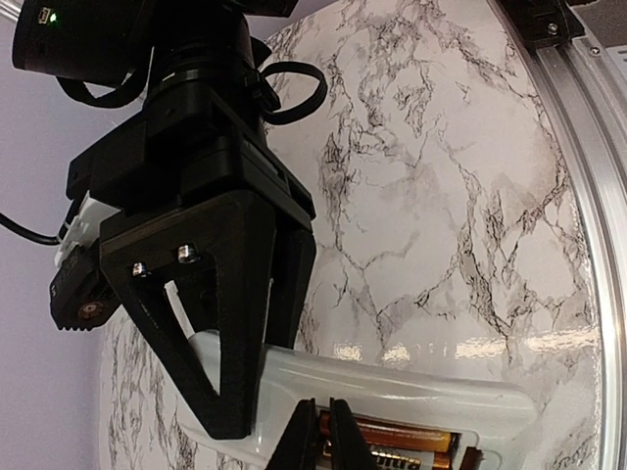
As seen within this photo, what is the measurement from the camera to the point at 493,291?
20.9cm

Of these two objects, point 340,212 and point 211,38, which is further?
point 340,212

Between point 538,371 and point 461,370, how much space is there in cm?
5.4

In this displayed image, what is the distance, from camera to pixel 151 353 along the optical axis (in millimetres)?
410

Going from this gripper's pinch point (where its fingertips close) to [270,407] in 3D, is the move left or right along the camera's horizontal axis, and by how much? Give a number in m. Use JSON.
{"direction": "left", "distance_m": 0.017}

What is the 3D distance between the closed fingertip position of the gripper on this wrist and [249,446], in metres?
0.032

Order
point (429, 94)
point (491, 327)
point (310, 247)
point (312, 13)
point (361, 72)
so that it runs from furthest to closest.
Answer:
point (312, 13) > point (361, 72) > point (429, 94) > point (491, 327) > point (310, 247)

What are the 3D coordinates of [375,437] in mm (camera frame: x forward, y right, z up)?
(88, 17, -59)

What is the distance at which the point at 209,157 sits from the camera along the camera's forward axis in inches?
3.46

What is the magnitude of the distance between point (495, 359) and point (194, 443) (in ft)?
1.075

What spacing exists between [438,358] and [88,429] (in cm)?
65.5

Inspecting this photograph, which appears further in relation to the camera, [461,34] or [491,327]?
[461,34]

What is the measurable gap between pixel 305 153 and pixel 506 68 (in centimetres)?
23.0

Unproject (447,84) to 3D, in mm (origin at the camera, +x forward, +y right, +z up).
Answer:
(282, 124, 153)

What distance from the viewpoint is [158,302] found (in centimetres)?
10.5

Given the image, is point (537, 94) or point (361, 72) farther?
point (361, 72)

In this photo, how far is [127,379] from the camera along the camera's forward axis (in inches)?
16.95

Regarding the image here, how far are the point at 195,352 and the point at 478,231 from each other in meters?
0.207

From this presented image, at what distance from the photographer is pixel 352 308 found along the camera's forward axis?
267mm

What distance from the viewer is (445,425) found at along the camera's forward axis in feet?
0.272

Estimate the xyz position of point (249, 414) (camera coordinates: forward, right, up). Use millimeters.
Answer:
(93, -22, -55)

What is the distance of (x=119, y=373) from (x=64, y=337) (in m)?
0.155

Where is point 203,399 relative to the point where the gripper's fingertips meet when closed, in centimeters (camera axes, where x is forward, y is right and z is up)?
(0.3, -3.9, 0.1)

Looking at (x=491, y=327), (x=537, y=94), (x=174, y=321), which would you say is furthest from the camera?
(x=537, y=94)

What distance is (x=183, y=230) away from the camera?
3.64 inches

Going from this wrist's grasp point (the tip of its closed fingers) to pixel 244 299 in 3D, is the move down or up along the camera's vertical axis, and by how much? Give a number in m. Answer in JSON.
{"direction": "up", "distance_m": 0.037}

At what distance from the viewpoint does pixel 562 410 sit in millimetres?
155
